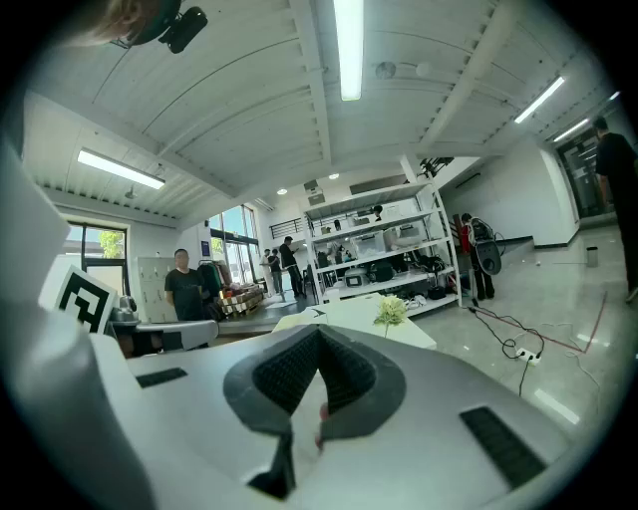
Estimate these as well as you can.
What's the z-distance of point (366, 154) from the camera? -> 2.32 m
What's the z-distance of point (199, 256) from the camera? -> 3.40 m
What's the z-distance of point (416, 276) from the camera? -> 1.74 m
